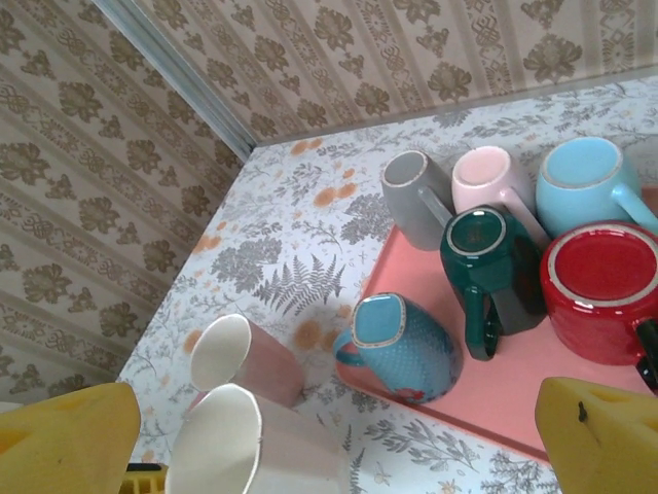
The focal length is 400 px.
If the red mug at pixel (599, 268) were exchanged with the dark green mug at pixel (489, 254), would the red mug at pixel (599, 268) have to travel leftward in the camera's view?
A) no B) yes
-> B
Making a two-panel strip of the dark green mug at pixel (489, 254) and the red mug at pixel (599, 268) arranged as they are in the photo, which panel goes on the right, the dark green mug at pixel (489, 254) or the red mug at pixel (599, 268)?
A) the red mug B) the dark green mug
-> A
